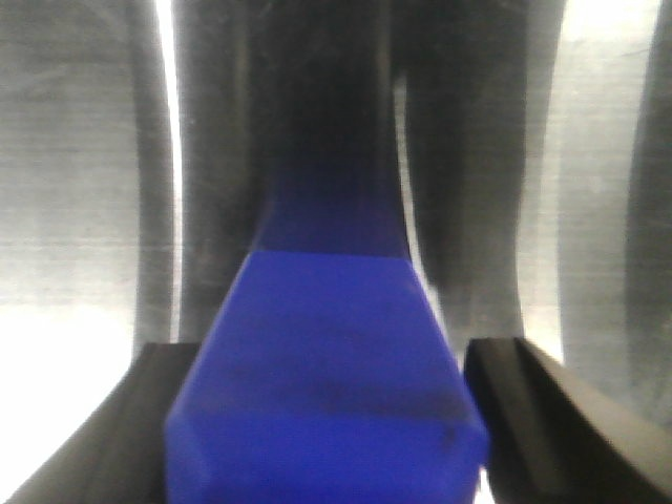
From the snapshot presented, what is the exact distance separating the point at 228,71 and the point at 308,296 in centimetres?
6.3

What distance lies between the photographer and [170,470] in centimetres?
6.6

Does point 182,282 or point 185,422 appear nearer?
point 185,422

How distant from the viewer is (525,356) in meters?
0.098

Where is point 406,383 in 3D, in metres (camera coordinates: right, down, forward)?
(0.011, 0.022, 0.077)

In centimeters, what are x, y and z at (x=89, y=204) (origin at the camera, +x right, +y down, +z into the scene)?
(-6.8, -0.8, 14.7)

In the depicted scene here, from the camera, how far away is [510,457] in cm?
8.2

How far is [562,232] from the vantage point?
0.148 meters

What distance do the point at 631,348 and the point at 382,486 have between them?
12.0 centimetres

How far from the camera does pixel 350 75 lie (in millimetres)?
136

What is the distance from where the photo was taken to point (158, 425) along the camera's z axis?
80 mm

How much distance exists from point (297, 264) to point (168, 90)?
56 millimetres

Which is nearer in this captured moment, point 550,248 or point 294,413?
point 294,413

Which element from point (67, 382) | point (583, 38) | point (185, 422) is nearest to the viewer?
point (185, 422)

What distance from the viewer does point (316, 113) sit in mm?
139

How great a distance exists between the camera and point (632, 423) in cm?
7.7

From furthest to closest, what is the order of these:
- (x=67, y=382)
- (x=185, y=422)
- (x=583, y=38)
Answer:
1. (x=67, y=382)
2. (x=583, y=38)
3. (x=185, y=422)

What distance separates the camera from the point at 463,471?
2.60 inches

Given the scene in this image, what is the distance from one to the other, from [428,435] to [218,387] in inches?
1.14

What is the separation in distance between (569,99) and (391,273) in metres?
0.065

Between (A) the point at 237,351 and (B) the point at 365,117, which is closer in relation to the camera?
(A) the point at 237,351

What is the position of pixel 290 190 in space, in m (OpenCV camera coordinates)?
(-0.012, -0.012, 0.145)

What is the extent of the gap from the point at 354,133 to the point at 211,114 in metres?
0.038
